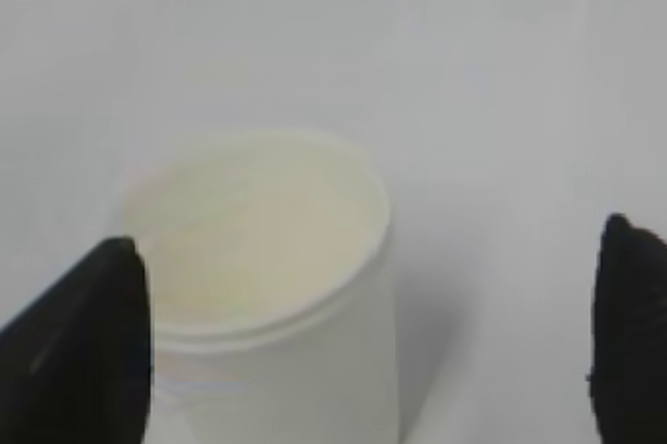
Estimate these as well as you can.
- How far must the jaws travel forward to reach the level of the cup in centimetres? Tell me briefly.
- 7.0 cm forward.
- Give the lateral move that would center the gripper on the cup. [centimetres] Tell me briefly.
- Approximately 2.1 cm left.
- Tell me the up/down offset of the cup relative to the end effector's line of sight in the wrist image. [centimetres] Tell me briefly.
- About 5.8 cm down.
